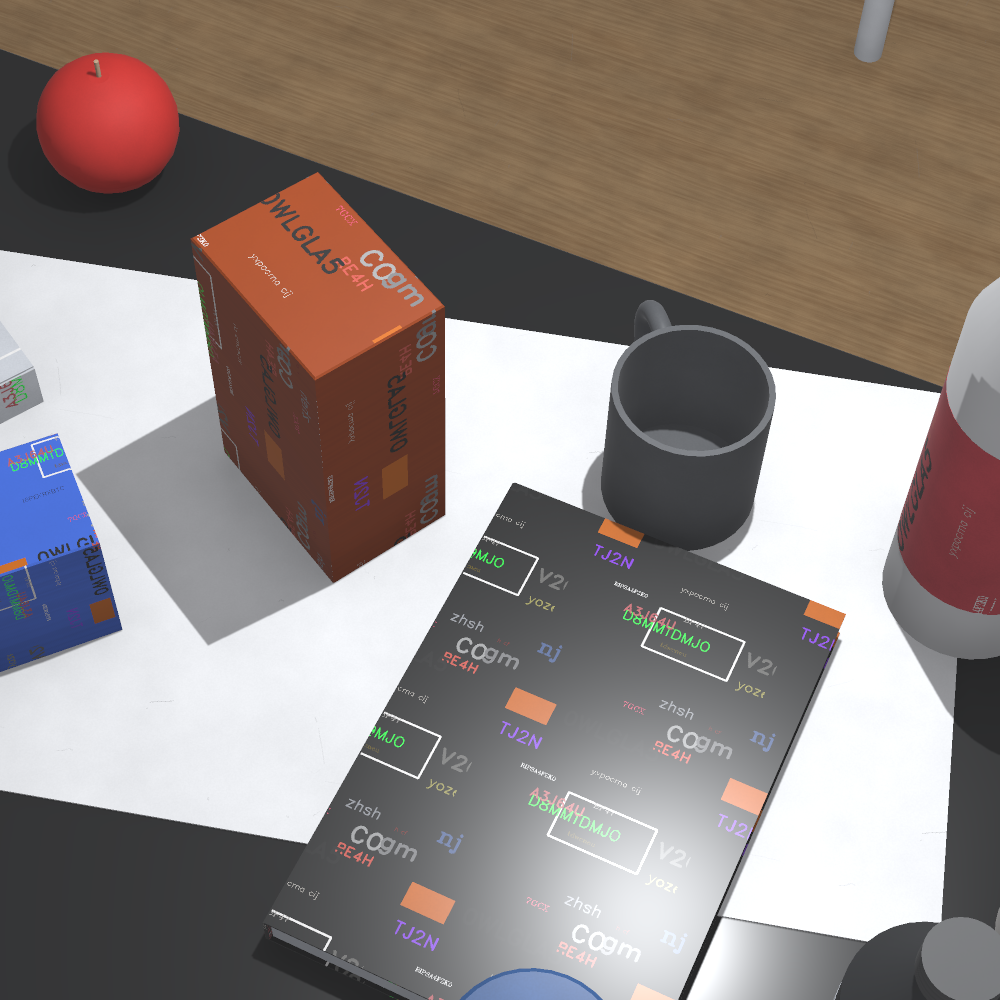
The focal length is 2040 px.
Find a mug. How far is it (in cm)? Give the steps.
Location: (690, 412)
Opposite edges: (660, 539), (707, 327)
Size in the image = √((707 - 660)² + (539 - 327)²) = 217 px
Actual size ≈ 10.1 cm
Depth = focal length · actual size / size in the image = 2040 · 10.1 / 217 = 94.9 cm
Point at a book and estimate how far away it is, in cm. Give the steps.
Location: (560, 767)
Opposite edges: (387, 704), (741, 858)
Size in the image = √((741 - 387)² + (858 - 704)²) = 386 px
Actual size ≈ 16.7 cm
Depth = focal length · actual size / size in the image = 2040 · 16.7 / 386 = 88.3 cm
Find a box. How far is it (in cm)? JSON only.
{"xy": [326, 373], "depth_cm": 82.4}
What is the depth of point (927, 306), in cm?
185.3
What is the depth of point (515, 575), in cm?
93.5
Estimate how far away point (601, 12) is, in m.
2.06
